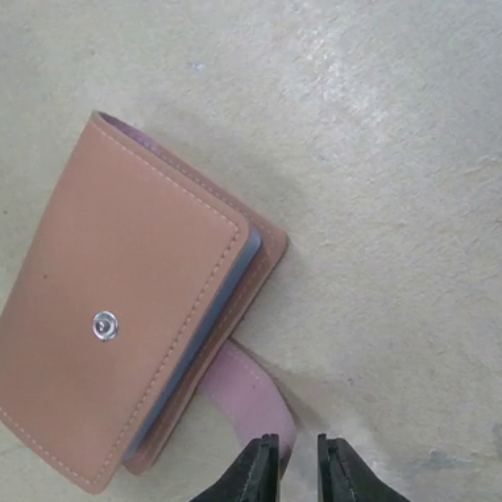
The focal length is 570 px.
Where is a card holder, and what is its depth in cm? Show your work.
Location: (150, 260)
Edges: (25, 256), (205, 368)
Apparent size = sqrt((205 - 25)^2 + (368 - 256)^2) = 212 px
Physical size ≈ 6.9 cm
Depth = focal length * physical size / apparent size = 570 * 6.9 / 212 = 18.6 cm
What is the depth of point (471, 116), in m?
0.165
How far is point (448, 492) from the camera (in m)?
0.178
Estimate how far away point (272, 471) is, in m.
0.118
